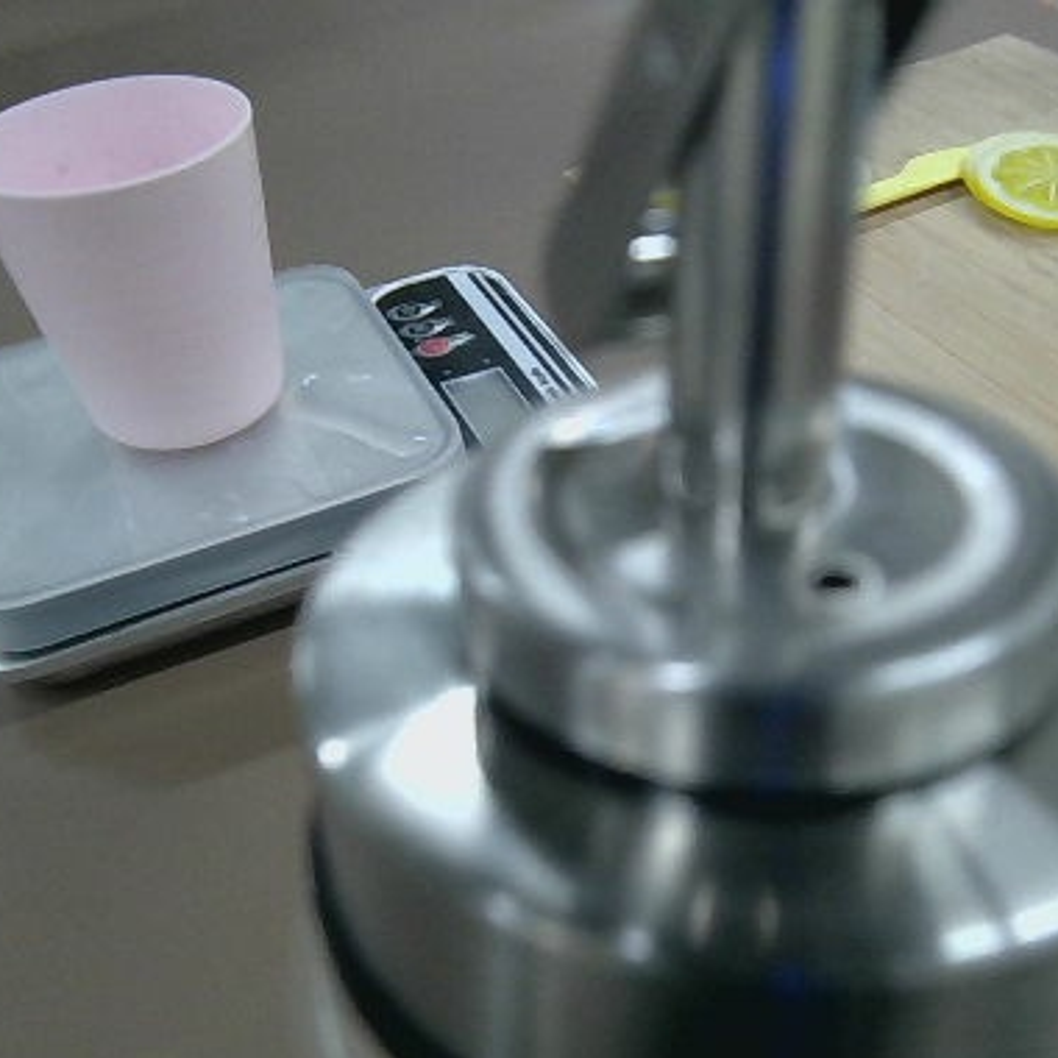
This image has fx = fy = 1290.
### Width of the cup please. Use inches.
2.6

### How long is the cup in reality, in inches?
3.9

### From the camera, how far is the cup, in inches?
12.1

